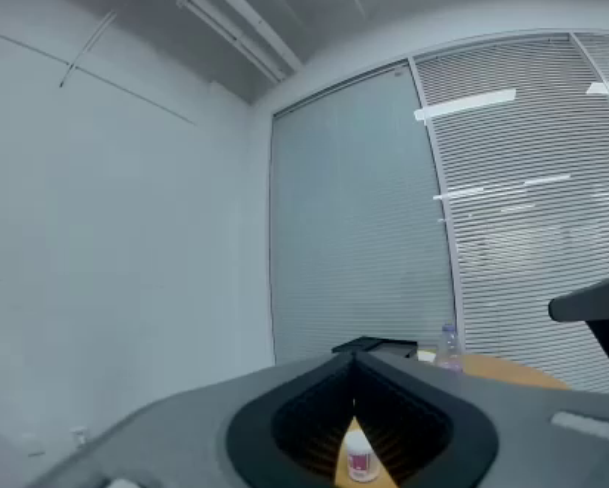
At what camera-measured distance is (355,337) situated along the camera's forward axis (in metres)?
1.085

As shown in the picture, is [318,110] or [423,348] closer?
[423,348]

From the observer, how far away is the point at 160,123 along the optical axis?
1.232 metres

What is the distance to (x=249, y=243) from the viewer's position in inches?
62.22

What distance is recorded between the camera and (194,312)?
4.058 feet

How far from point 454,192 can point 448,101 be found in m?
0.544

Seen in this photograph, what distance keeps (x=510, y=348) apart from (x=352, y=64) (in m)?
1.957

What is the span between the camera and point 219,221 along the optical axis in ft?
4.898

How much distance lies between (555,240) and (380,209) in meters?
0.842

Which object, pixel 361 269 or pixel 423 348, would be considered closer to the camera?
pixel 423 348

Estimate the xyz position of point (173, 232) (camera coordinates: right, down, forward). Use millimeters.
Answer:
(-753, -63, 1237)

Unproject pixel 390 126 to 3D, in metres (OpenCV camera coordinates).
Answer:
(0.466, -0.674, 1.105)

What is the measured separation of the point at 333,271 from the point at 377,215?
0.389 metres

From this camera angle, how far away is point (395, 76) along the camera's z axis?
44.28 inches

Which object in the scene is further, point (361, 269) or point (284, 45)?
point (284, 45)

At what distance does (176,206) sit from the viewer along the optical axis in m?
1.277

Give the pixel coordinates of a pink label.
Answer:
(361, 457)

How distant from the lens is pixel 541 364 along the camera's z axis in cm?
53.9
